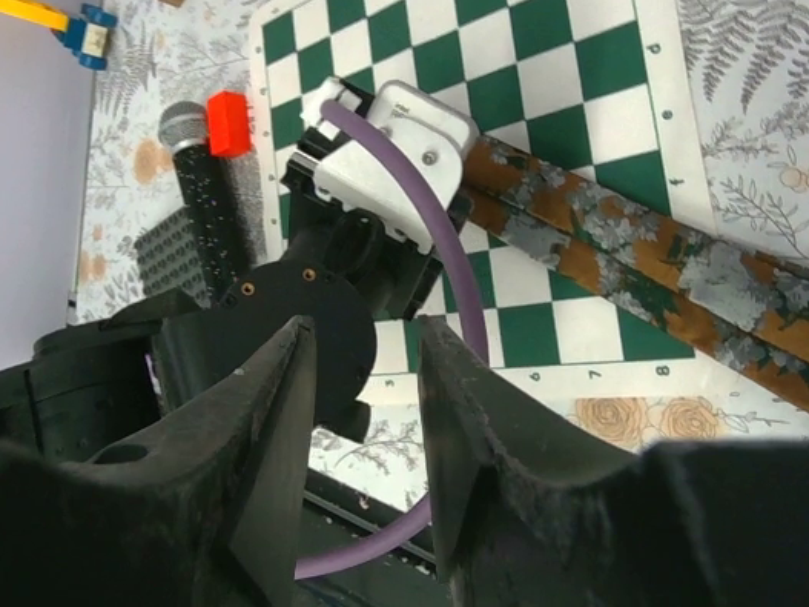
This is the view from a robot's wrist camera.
How far would my fingertips travel in a straight line to get to the chessboard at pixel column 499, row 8?
around 0.329 metres
